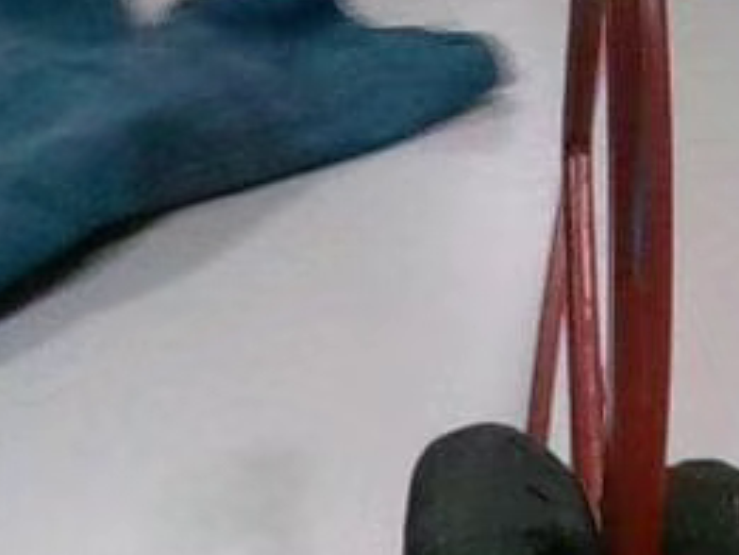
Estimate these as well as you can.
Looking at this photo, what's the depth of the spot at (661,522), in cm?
7.7 cm
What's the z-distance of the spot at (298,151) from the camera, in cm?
43.7 cm
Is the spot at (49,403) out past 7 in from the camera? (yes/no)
yes
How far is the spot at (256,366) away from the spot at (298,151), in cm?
13.2 cm
